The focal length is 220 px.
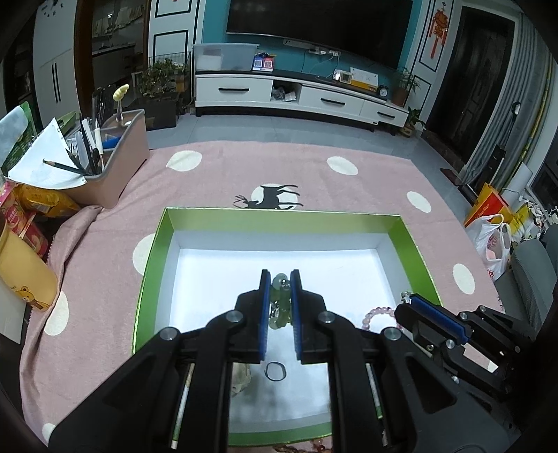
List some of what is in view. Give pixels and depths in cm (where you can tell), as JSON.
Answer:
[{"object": "green bead bracelet", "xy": [281, 300]}, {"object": "pink bead bracelet", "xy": [378, 311]}, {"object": "green box", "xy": [279, 214], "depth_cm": 21.6}, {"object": "small dark ring", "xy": [276, 370]}, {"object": "yellow bottle", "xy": [24, 279]}]

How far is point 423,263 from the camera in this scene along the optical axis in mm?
193

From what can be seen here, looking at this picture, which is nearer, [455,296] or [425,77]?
[455,296]

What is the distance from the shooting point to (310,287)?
239mm

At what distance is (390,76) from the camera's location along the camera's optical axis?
5.431 ft

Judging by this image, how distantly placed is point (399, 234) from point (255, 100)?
1.628 meters

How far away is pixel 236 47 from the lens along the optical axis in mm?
1152

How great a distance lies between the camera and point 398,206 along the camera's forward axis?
0.376 metres

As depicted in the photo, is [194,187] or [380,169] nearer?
[194,187]

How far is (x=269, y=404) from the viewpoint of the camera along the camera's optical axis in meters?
0.145

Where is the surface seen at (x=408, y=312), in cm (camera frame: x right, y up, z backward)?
(8.8, -6.2, -11.6)

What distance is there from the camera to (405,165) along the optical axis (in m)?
0.511

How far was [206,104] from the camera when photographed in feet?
4.736

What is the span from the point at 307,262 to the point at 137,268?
21.3 centimetres

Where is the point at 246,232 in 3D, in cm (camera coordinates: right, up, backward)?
(-3.6, -1.2, -23.0)

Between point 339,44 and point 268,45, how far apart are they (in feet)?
2.082

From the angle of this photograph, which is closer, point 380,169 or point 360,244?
point 360,244

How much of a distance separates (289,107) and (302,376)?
1793 mm
